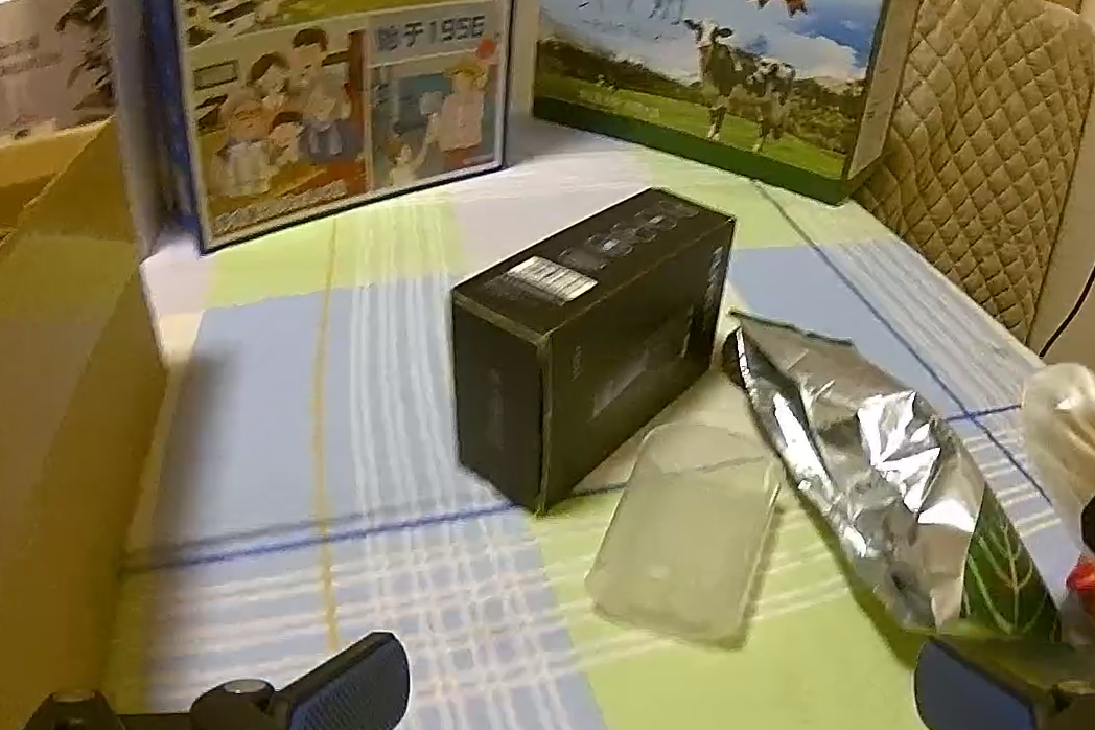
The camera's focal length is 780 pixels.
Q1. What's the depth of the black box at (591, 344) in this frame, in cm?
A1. 26 centimeters

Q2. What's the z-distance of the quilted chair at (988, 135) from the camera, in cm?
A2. 76 centimeters

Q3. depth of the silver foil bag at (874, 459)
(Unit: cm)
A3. 28 centimeters

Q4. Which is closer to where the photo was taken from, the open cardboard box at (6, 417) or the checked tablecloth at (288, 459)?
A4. The open cardboard box

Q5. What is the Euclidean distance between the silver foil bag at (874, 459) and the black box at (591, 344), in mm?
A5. 112 millimeters

